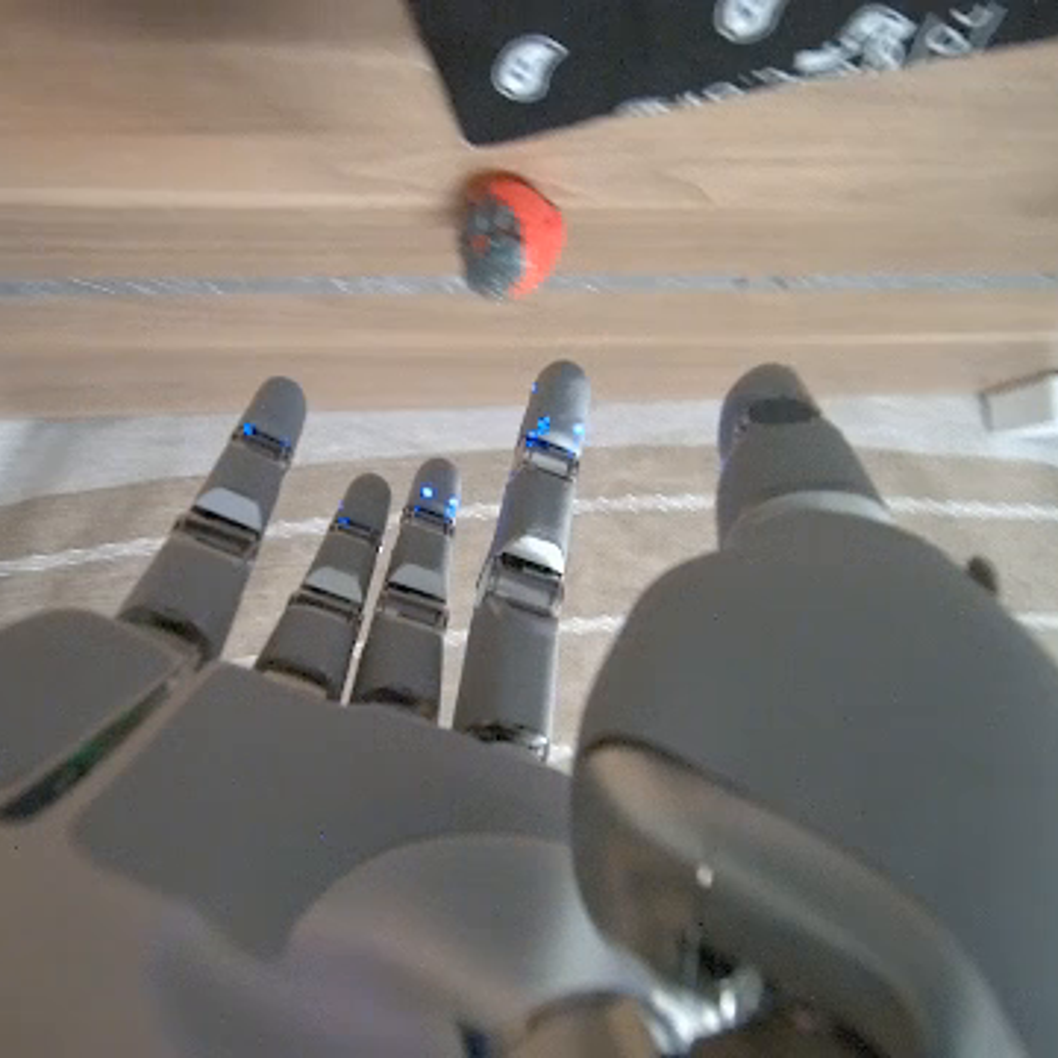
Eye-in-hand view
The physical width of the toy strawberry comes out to 47 millimeters.
